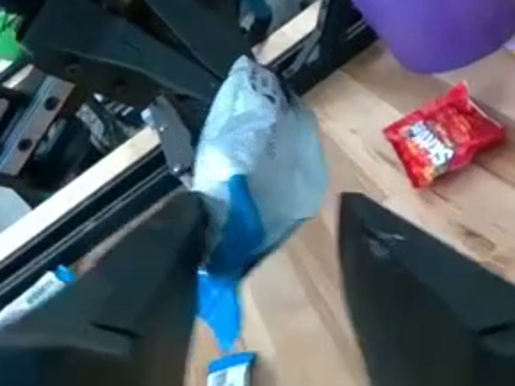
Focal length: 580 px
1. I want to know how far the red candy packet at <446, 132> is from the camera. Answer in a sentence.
In this image, the depth of the red candy packet at <446, 132> is roughly 40.6 cm.
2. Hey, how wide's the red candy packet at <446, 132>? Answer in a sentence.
Side to side, the width of the red candy packet at <446, 132> is about 6.6 cm.
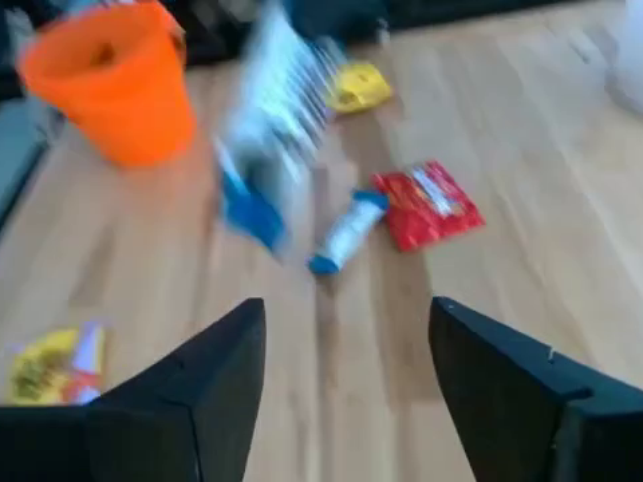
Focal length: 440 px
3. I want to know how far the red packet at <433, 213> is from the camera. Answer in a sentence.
In this image, the depth of the red packet at <433, 213> is roughly 35.1 cm.
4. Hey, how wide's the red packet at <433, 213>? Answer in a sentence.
Side to side, the width of the red packet at <433, 213> is about 6.8 cm.
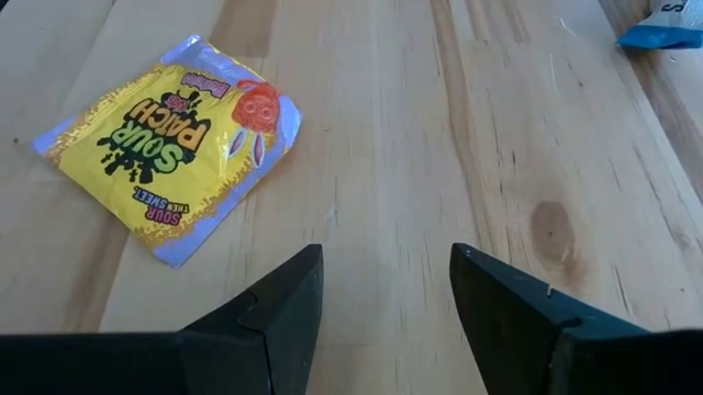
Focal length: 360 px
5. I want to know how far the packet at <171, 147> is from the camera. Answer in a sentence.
In this image, the depth of the packet at <171, 147> is roughly 12.5 cm.
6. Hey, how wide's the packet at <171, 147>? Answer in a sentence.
Side to side, the width of the packet at <171, 147> is about 7.2 cm.
